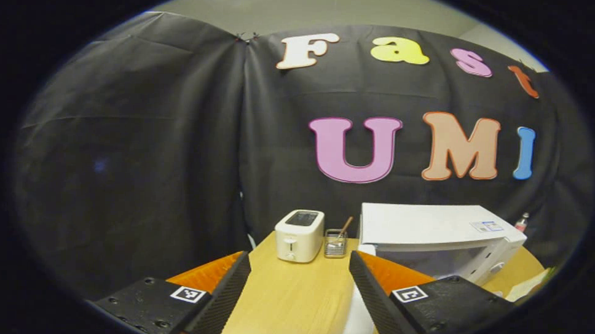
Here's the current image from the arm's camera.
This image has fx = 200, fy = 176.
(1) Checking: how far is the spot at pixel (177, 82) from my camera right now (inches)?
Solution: 20.7 inches
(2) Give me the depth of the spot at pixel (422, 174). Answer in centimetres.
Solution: 58.8 centimetres
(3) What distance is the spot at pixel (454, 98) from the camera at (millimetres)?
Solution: 527 millimetres
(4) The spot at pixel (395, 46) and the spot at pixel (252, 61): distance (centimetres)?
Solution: 64.4 centimetres
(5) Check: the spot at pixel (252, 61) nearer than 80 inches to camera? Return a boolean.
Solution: true
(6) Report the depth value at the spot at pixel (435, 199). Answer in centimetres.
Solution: 58.1 centimetres
